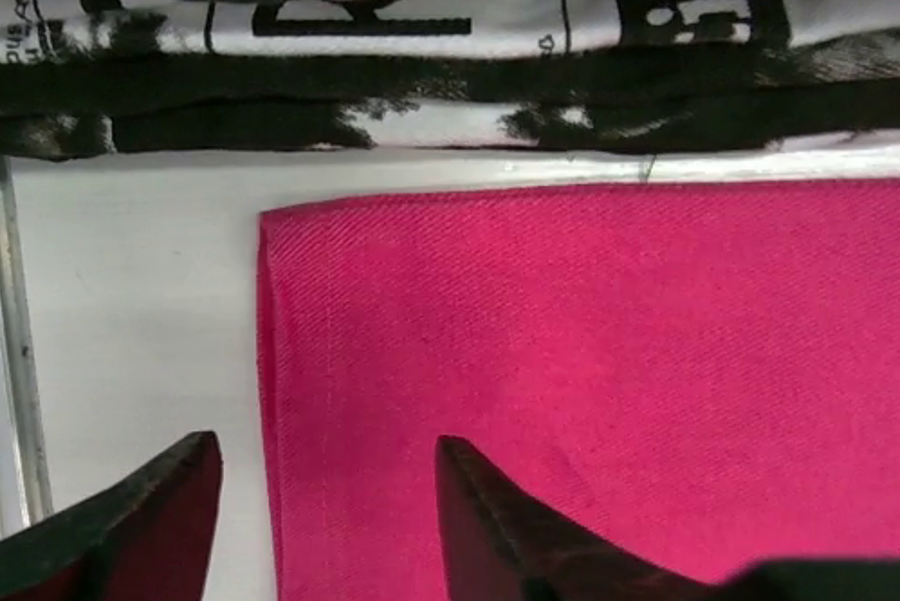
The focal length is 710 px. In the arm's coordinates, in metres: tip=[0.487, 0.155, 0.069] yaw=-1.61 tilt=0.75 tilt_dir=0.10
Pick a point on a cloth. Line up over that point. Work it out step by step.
Cloth: at (698, 367)
Spot straight below the gripper: (353, 410)
Error right in the image ≈ 0.089 m
Error up in the image ≈ 0.014 m
Image right, in the arm's axes = (cos(yaw), sin(yaw)) = (cos(-1.61), sin(-1.61)) = (-0.039, -0.999)
Image up, in the arm's axes = (-sin(yaw), cos(yaw)) = (0.999, -0.039)
Move = error right * image right + error up * image up = 0.089 * (-0.039, -0.999) + 0.014 * (0.999, -0.039) = (0.011, -0.089) m
Goal = tip + move = (0.487, 0.155) + (0.011, -0.089) = (0.498, 0.066) m
Distance to move = sqrt(0.011^2 + (-0.089)^2) = 0.090 m
Lined up before moving (within 0.02 m)? 0.090 >= 0.02, so no
